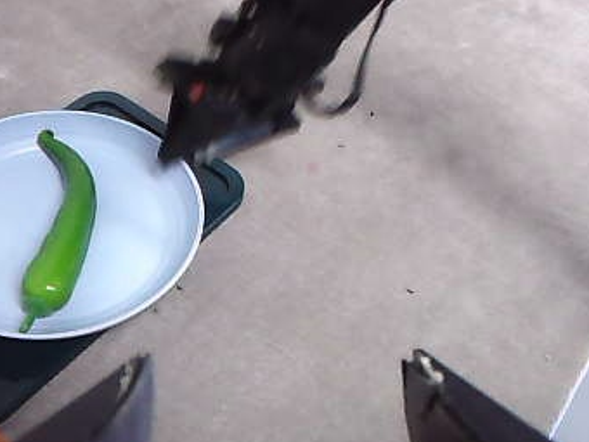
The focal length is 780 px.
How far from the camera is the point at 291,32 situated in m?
0.46

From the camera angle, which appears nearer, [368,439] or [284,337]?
[368,439]

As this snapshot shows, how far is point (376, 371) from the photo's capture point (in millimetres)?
525

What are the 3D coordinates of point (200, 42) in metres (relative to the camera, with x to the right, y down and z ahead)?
(-0.086, -0.163, 0.715)

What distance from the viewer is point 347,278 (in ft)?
1.87

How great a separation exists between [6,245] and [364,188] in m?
0.28

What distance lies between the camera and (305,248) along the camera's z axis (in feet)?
1.91

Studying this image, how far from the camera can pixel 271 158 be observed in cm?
63.7

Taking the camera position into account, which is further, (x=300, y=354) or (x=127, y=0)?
(x=127, y=0)

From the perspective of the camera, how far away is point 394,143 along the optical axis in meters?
0.67

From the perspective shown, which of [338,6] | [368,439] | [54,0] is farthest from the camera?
[54,0]

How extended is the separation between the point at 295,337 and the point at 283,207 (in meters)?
0.12

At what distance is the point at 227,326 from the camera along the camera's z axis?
0.53 meters

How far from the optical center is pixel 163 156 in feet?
1.88

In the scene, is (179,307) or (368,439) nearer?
(368,439)

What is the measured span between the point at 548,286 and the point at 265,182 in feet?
0.75

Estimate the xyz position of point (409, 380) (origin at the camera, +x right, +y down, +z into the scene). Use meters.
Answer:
(0.019, 0.026, 0.128)

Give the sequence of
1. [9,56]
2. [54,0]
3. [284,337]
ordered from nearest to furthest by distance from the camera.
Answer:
1. [284,337]
2. [9,56]
3. [54,0]

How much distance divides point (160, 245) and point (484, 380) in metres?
0.24

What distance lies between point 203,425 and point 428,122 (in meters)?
0.35

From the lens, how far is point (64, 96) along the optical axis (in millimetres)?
647

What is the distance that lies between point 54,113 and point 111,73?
0.09 meters

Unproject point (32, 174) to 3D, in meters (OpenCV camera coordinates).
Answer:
(-0.195, -0.035, 0.583)
